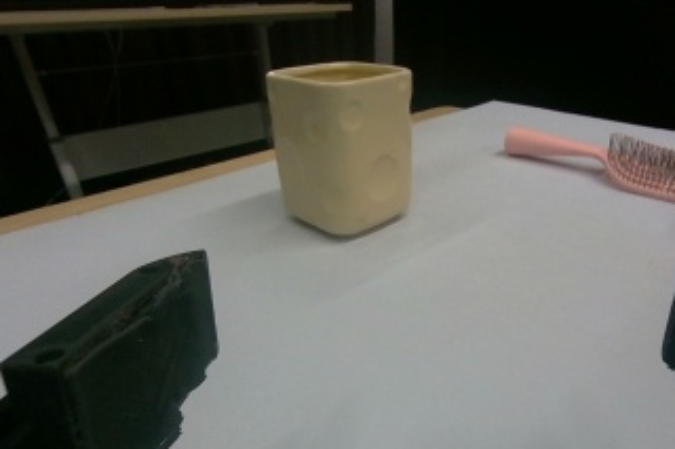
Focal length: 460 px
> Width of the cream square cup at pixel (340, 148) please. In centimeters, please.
~9.8 cm
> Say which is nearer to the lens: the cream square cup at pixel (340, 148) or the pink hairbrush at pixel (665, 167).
the cream square cup
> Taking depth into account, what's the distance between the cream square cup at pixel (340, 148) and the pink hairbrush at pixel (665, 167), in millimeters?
~311 mm
